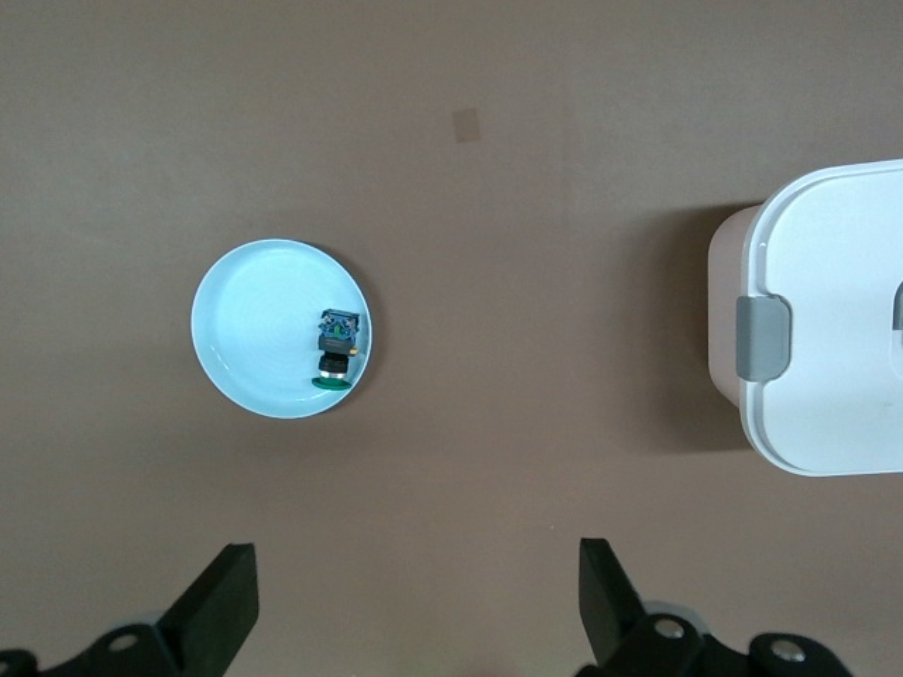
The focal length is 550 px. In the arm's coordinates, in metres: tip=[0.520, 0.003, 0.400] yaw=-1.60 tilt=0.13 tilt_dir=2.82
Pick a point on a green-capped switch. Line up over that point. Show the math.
Green-capped switch: pixel (335, 347)
Spot straight below the gripper: (460, 321)
Offset right in the picture ≈ -0.124 m
Offset up in the picture ≈ -0.019 m
Picture right, in the arm's axes = (cos(yaw), sin(yaw)) = (cos(-1.60), sin(-1.60)) = (-0.029, -1.000)
Picture up, in the arm's axes = (-sin(yaw), cos(yaw)) = (1.000, -0.029)
Move = offset right · picture right + offset up · picture up = -0.124 · (-0.029, -1.000) + (-0.019) · (1.000, -0.029) = (-0.015, 0.125) m
Goal = tip + move = (0.520, 0.003) + (-0.015, 0.125) = (0.505, 0.128) m
Length of the move = √((-0.015)² + 0.125²) = 0.126 m
Already lined up (within 0.02 m)? 0.126 ≥ 0.02, so no
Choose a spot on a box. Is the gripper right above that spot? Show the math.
Box: pixel (817, 339)
Spot straight below the gripper: (460, 321)
Offset right in the picture ≈ 0.269 m
Offset up in the picture ≈ 0.008 m (measured in the arm's xy plane; from this camera angle, the point appears below the landing spot)
Picture right, in the arm's axes = (cos(yaw), sin(yaw)) = (cos(-1.60), sin(-1.60)) = (-0.029, -1.000)
Picture up, in the arm's axes = (-sin(yaw), cos(yaw)) = (1.000, -0.029)
Move = offset right · picture right + offset up · picture up = 0.269 · (-0.029, -1.000) + 0.008 · (1.000, -0.029) = (0.000, -0.269) m
Goal = tip + move = (0.520, 0.003) + (0.000, -0.269) = (0.520, -0.266) m
Length of the move = √(0.000² + (-0.269)²) = 0.269 m
Lined up (within 0.02 m)? 0.269 ≥ 0.02, so no
